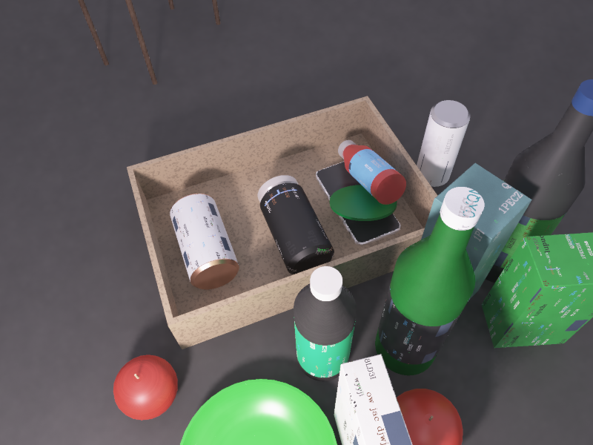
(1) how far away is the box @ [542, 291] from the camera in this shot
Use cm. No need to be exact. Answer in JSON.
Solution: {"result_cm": 50}
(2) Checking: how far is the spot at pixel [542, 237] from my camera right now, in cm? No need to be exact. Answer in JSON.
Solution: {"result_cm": 53}
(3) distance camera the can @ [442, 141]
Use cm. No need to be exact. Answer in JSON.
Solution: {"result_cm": 69}
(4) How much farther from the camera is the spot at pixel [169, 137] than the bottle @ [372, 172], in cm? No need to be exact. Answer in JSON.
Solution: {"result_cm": 15}
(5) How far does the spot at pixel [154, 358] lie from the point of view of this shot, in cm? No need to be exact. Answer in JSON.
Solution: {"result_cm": 58}
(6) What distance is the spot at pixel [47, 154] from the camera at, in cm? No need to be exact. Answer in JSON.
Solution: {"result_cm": 84}
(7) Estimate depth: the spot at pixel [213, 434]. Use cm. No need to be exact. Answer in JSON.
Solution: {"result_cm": 57}
